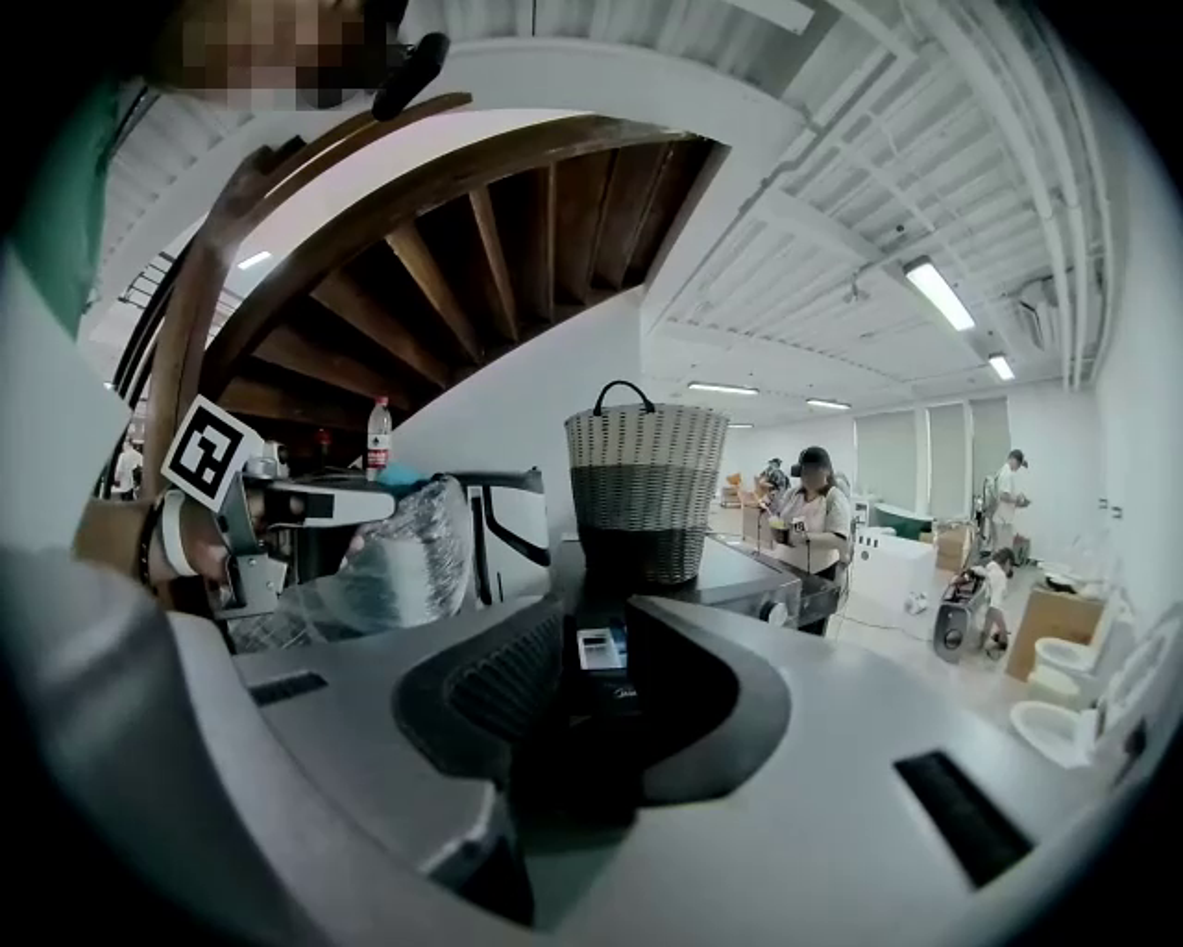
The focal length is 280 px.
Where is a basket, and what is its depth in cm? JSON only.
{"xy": [642, 461], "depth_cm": 61.2}
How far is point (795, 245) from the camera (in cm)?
135.5
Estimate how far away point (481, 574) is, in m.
1.280
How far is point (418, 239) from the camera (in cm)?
72.0
